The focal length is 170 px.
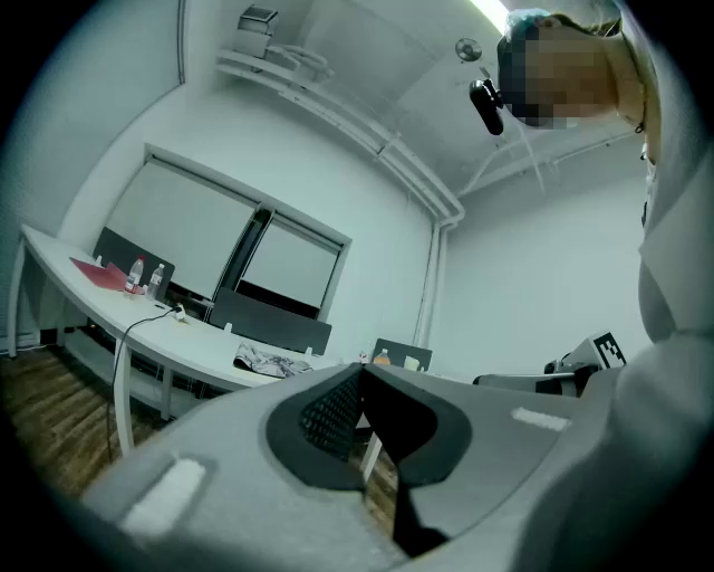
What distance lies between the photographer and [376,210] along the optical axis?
1681mm

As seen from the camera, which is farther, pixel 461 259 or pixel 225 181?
pixel 461 259

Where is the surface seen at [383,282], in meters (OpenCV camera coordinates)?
(0.244, -0.013, 1.624)

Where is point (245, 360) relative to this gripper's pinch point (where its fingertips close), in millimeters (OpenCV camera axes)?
(-439, 243, 435)

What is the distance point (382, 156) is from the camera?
1.55m

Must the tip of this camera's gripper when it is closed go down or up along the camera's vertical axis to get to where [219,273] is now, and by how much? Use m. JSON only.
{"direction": "up", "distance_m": 0.128}

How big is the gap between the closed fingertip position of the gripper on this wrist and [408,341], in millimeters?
1830

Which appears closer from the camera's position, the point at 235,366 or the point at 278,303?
the point at 235,366

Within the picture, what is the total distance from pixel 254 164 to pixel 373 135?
1.21m

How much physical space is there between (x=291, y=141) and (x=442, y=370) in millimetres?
2818

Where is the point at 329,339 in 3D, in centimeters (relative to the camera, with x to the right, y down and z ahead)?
(-22.3, 43.6, 127.1)

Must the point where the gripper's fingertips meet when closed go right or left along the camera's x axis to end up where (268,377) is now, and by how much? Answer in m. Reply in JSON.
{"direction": "left", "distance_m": 0.346}

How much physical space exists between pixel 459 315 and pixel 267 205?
2252mm

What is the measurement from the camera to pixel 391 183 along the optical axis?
1.87m

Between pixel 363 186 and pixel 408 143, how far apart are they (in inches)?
47.41

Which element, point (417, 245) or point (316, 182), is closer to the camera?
point (316, 182)

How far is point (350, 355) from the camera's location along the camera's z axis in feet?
4.46

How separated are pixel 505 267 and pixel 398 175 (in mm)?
1592

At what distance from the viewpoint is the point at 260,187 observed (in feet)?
3.58

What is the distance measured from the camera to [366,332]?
1.46 meters

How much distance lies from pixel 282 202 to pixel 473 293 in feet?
7.01

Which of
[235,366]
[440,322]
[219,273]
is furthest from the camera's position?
[440,322]

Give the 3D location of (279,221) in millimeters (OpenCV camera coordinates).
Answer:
(-680, -533, 1333)

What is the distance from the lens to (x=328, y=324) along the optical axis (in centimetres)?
119.6

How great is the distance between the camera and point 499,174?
1796 millimetres

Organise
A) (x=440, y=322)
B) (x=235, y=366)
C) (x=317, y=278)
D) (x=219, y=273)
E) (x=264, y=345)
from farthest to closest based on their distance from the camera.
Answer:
1. (x=440, y=322)
2. (x=317, y=278)
3. (x=219, y=273)
4. (x=264, y=345)
5. (x=235, y=366)

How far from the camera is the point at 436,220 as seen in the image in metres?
2.21
